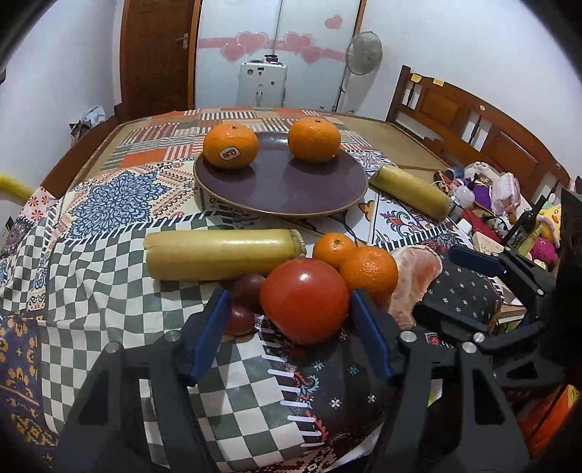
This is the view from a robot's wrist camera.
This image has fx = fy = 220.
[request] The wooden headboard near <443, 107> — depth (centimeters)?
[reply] About 101.0 centimeters from the camera.
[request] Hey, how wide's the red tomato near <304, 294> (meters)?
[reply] 0.042 meters, roughly.
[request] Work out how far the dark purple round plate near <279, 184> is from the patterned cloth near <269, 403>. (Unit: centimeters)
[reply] It comes to 20.1 centimeters.
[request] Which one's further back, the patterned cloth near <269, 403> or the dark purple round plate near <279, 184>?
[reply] The dark purple round plate, it's more distant.
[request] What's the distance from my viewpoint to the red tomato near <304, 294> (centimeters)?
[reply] Approximately 10.3 centimeters.
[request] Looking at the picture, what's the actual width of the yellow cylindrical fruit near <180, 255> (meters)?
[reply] That'd be about 0.031 meters.
